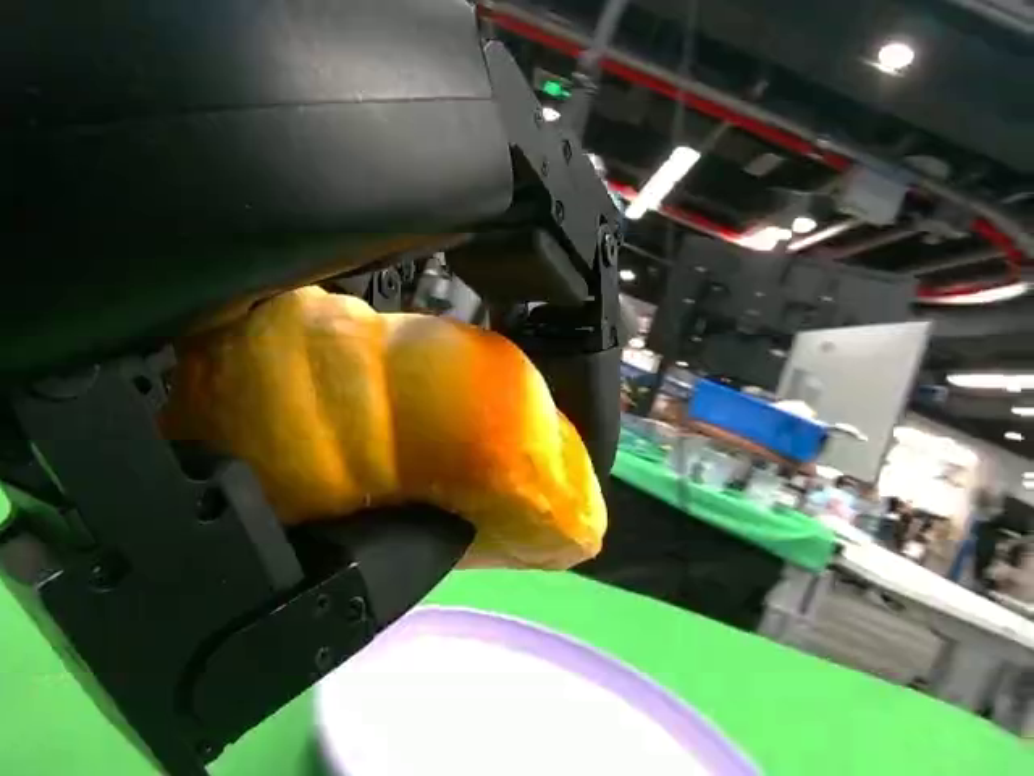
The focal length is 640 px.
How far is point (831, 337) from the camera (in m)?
1.684
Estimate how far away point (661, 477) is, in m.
1.086
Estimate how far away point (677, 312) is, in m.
2.726
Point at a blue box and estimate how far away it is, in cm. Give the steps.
Pixel: (795, 437)
Endpoints: (694, 395), (819, 447)
Size in pixels = sqrt((819 - 694)^2 + (447 - 395)^2) = 135 px
True size: about 23.8 cm
Distance = focal length * true size / size in pixels = 640 * 23.8 / 135 = 112.8 cm
